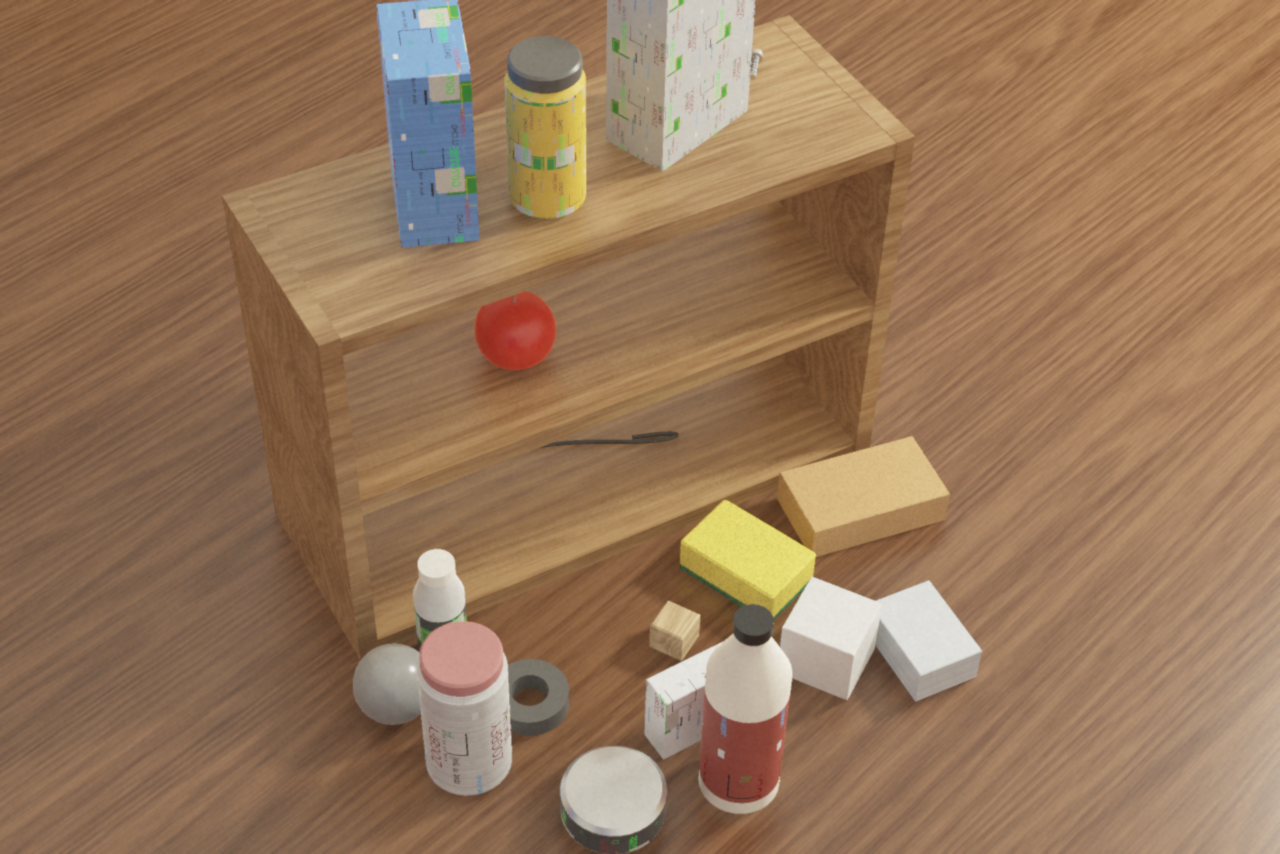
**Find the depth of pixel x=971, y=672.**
The distance between the lens and pixel x=971, y=672 is 5.6 feet.

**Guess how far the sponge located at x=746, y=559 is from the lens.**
The sponge located at x=746, y=559 appears at a camera distance of 5.8 feet.

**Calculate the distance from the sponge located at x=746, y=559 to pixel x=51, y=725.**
The actual distance between the sponge located at x=746, y=559 and pixel x=51, y=725 is close to 2.0 feet.

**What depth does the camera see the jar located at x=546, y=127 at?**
The distance from the camera to the jar located at x=546, y=127 is 4.9 feet.

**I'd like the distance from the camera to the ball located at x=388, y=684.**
The ball located at x=388, y=684 is at a depth of 5.4 feet.

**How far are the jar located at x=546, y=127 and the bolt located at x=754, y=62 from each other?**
A straight line from the jar located at x=546, y=127 to the bolt located at x=754, y=62 would be 0.9 feet long.

